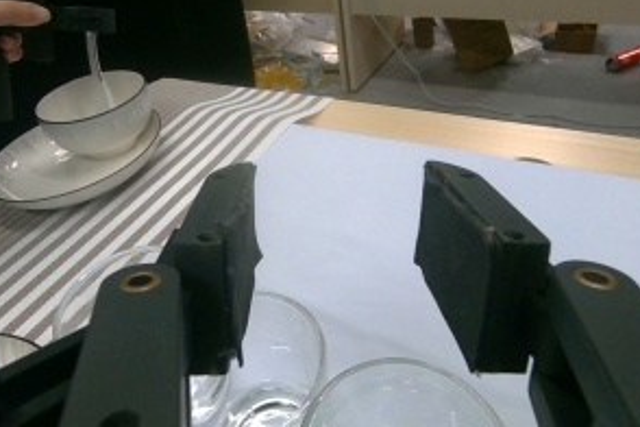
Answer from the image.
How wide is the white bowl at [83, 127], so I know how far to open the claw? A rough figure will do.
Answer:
Something like 4in.
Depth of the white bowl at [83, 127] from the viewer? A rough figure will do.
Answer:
Depth: 18in.
